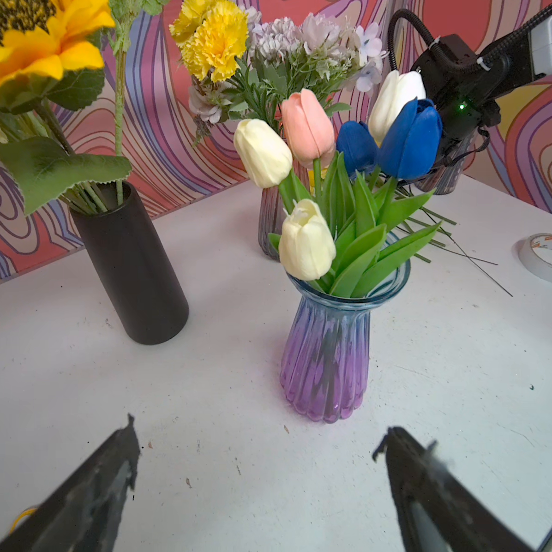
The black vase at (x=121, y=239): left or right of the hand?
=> Left, I think.
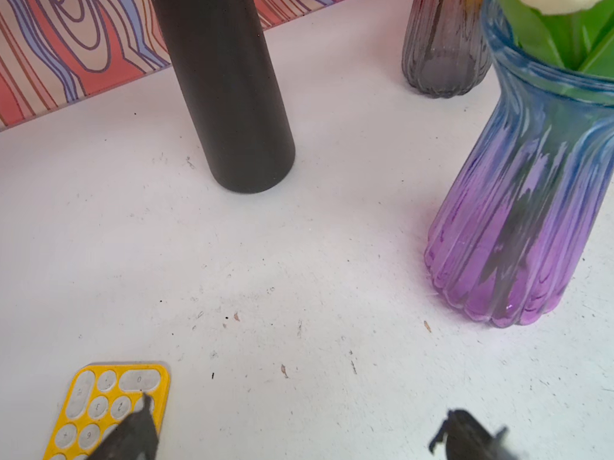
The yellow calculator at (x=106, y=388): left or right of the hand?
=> Left, I think.
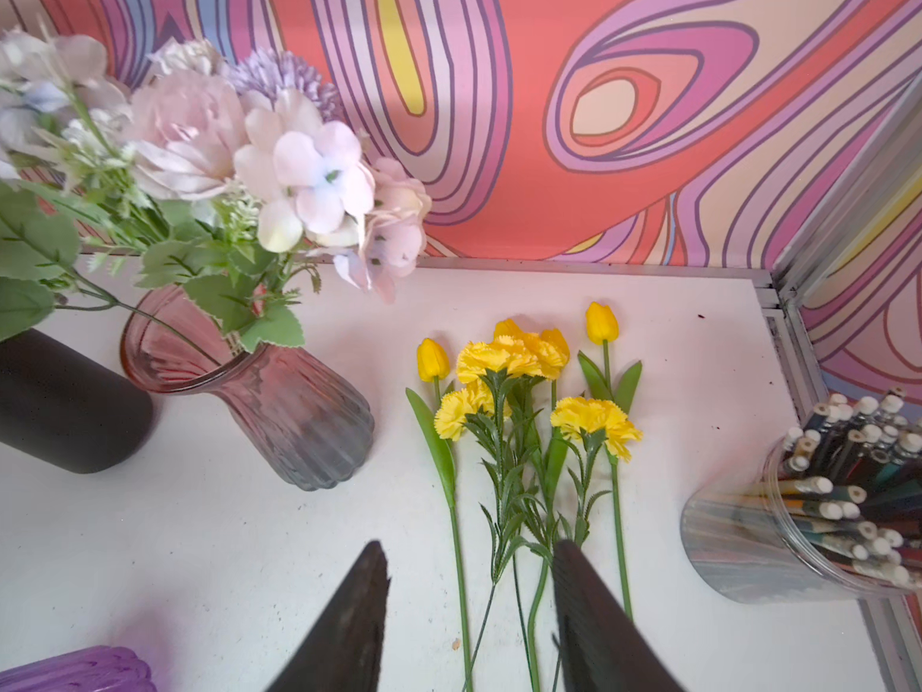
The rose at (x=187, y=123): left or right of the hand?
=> Left, I think.
